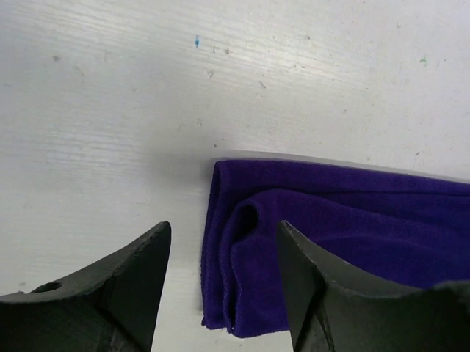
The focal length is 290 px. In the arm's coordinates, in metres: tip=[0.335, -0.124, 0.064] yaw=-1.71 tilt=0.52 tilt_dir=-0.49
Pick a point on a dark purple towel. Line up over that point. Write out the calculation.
Dark purple towel: at (399, 226)
Spot straight below the gripper: (212, 187)
Error right in the picture: about 0.154 m
Error up in the picture: about -0.044 m
Picture right, in the arm's axes = (cos(yaw), sin(yaw)) = (cos(-1.71), sin(-1.71)) = (-0.139, -0.990)
Picture up, in the arm's axes = (-sin(yaw), cos(yaw)) = (0.990, -0.139)
Move = error right * picture right + error up * picture up = 0.154 * (-0.139, -0.990) + (-0.044) * (0.990, -0.139) = (-0.065, -0.146) m
New position = tip + move = (0.335, -0.124) + (-0.065, -0.146) = (0.270, -0.270) m
Distance to move = sqrt((-0.065)^2 + (-0.146)^2) = 0.160 m
Lined up before moving (within 0.02 m)? 0.160 >= 0.02, so no
